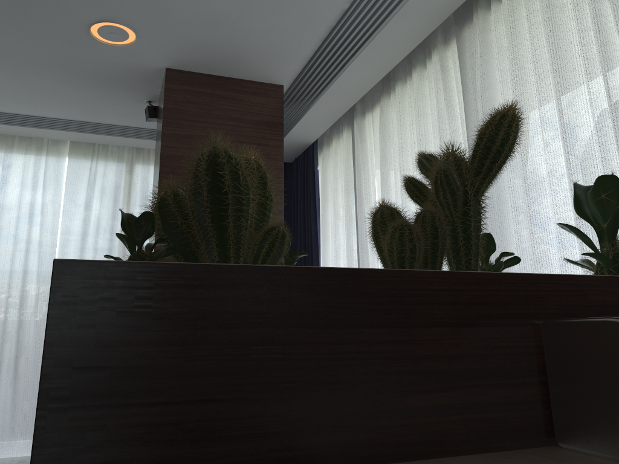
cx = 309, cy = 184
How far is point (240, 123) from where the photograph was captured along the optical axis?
3.51 m

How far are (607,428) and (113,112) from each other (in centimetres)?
405

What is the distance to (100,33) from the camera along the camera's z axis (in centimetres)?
302

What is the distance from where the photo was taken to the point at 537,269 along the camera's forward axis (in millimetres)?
2234

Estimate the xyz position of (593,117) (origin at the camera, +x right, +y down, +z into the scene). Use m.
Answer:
(1.09, -0.26, 2.05)

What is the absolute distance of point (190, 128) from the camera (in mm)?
3375

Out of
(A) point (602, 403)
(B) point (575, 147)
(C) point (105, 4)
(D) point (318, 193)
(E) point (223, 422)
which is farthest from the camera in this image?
(D) point (318, 193)

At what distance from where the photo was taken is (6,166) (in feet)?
14.6

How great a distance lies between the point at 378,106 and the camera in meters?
3.89

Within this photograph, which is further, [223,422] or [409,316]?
[409,316]

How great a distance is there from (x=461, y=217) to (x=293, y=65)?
2.80 metres

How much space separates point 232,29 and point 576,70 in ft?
5.84

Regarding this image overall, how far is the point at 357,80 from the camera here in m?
3.64

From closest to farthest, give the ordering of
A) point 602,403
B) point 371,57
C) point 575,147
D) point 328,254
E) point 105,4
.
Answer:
point 602,403
point 575,147
point 105,4
point 371,57
point 328,254

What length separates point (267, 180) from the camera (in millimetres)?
691

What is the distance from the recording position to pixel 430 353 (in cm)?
61

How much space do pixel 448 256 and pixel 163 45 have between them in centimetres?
282

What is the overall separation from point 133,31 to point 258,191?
106 inches

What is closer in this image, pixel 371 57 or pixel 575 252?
pixel 575 252

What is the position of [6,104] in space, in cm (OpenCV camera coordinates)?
(-223, -59, 392)

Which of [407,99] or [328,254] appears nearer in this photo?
[407,99]

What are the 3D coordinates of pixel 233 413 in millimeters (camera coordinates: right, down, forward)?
(-74, 223, 520)

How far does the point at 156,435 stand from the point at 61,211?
4739 millimetres
